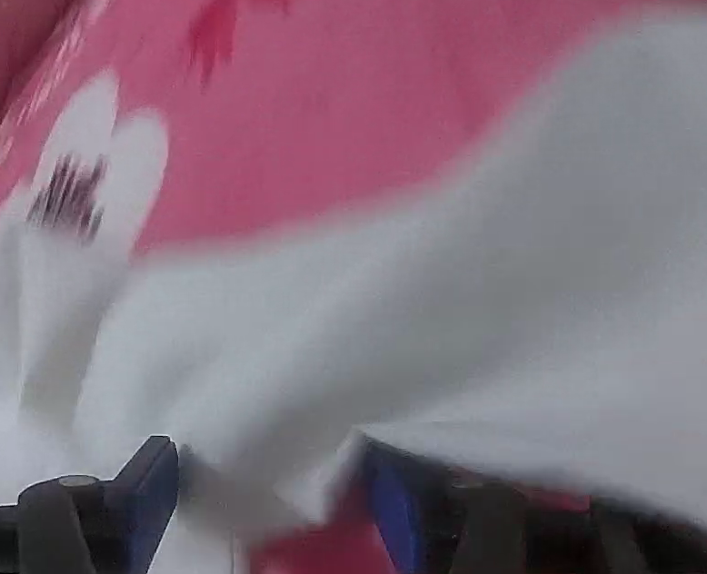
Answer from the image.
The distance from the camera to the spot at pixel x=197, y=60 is 34.3 cm.
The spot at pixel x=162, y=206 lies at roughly 30.2 cm from the camera.
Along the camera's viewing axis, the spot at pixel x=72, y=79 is 46.8 cm out.
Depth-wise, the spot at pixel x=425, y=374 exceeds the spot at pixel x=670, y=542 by 5.8 cm.
